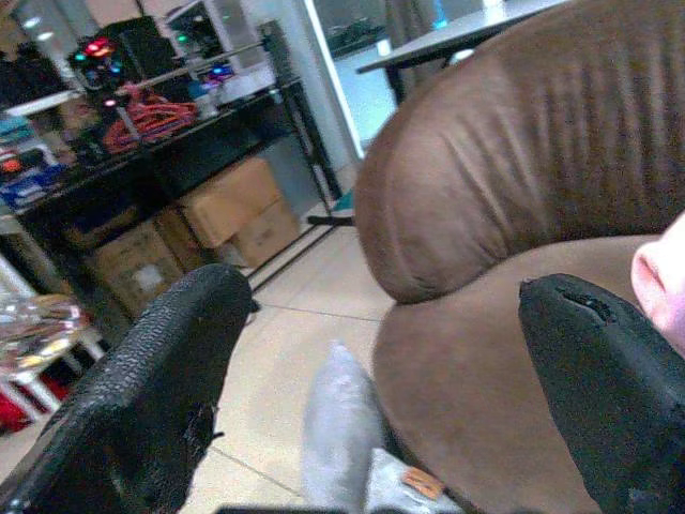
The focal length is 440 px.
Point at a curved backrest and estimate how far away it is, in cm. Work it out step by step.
Position in the image: (548, 139)
Endpoints: (497, 36), (557, 240)
Apparent span = √((557 - 497)² + (240 - 36)²) = 213 px
True span ≈ 36.6 cm
Depth = focal length × true span / apparent span = 440 × 36.6 / 213 = 75.6 cm
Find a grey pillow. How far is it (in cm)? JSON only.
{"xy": [344, 420], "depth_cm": 57.1}
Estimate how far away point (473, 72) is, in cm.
72.9
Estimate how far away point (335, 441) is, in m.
0.548
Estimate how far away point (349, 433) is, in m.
0.552
